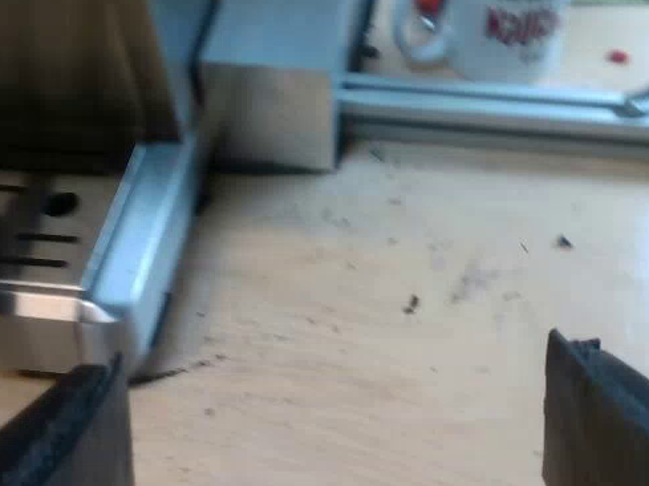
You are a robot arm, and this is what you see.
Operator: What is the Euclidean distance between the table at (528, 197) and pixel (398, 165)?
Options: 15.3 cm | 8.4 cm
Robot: 8.4 cm
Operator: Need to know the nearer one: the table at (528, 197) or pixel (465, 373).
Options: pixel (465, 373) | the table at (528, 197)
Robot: pixel (465, 373)
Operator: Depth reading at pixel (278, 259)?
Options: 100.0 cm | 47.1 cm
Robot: 47.1 cm
